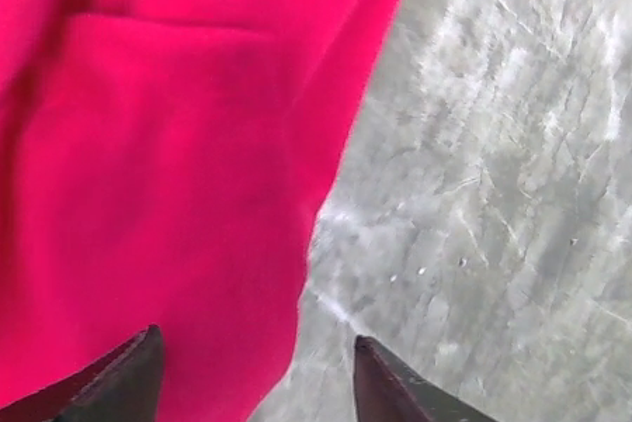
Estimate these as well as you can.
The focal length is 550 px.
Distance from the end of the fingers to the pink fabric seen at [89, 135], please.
Something like 7.4 centimeters.
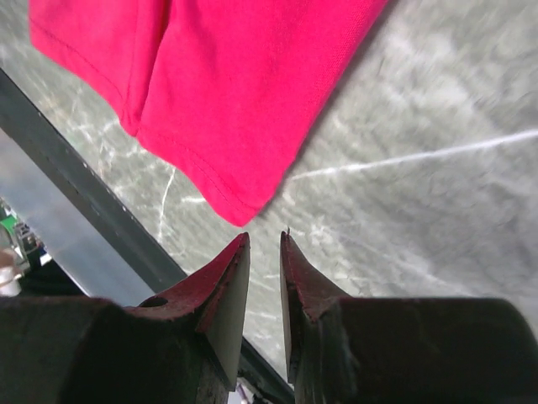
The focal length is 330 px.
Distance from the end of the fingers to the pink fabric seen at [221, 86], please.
Something like 8.8 centimeters.
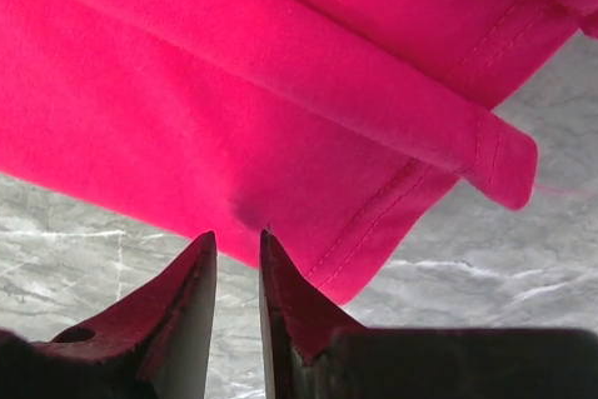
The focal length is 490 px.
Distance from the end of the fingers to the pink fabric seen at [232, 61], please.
Something like 5.5 centimeters.
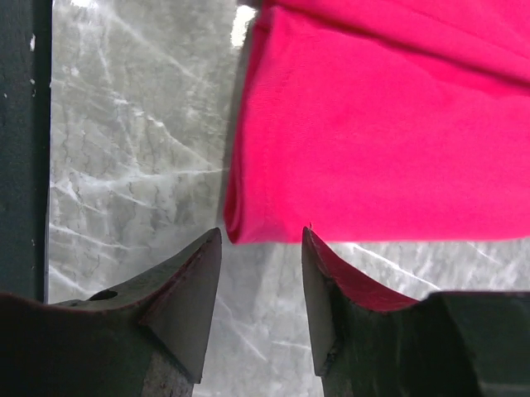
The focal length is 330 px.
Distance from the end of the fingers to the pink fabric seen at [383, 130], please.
Something like 8.2 centimeters.
